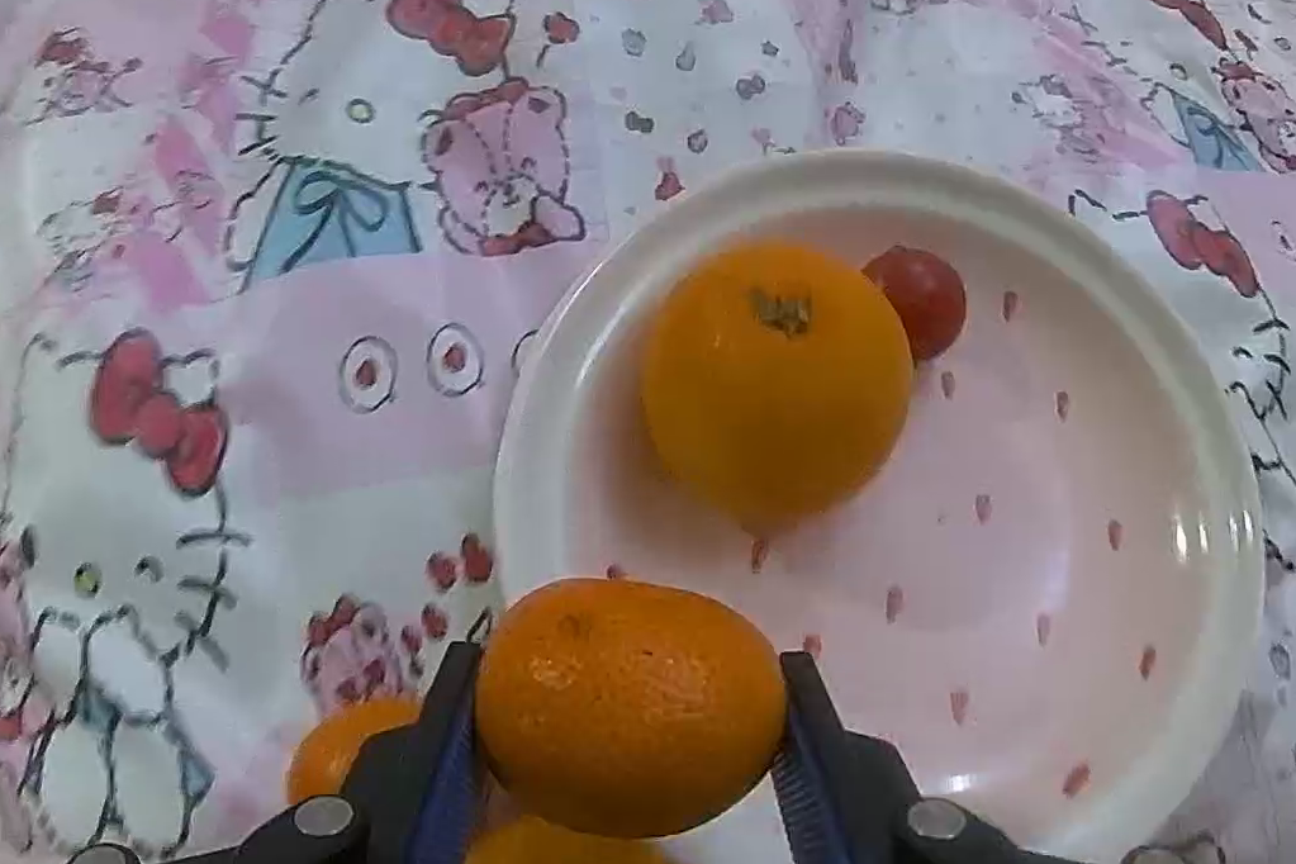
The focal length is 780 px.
> The mandarin is the target. Which way does the pink plate near (1064, 621) have to move in the image to reach it, right or left?
left
> With the pink plate near (1064, 621) as the destination, does the mandarin travel closer to the camera or farther from the camera?
farther
> Would the mandarin be too wide to fit between fingers spread 3 cm apart? (yes/no)
yes
